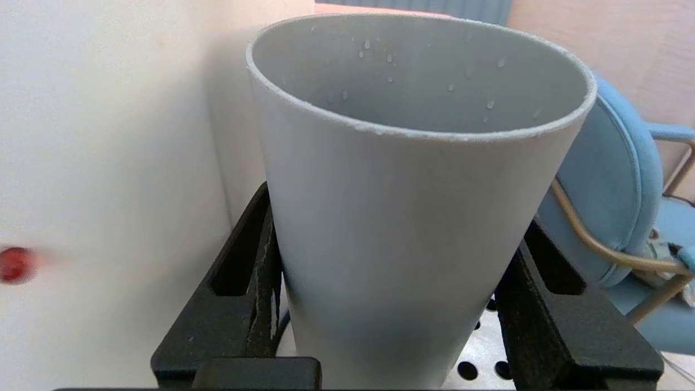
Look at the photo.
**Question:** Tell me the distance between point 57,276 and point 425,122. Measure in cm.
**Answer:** 10.7 cm

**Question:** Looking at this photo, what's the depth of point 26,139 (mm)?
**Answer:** 62 mm

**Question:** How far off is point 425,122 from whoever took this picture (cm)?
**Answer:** 12.1 cm

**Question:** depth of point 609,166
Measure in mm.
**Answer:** 604 mm

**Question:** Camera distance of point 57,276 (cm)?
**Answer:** 7.6 cm

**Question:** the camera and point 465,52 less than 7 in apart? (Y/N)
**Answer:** Y

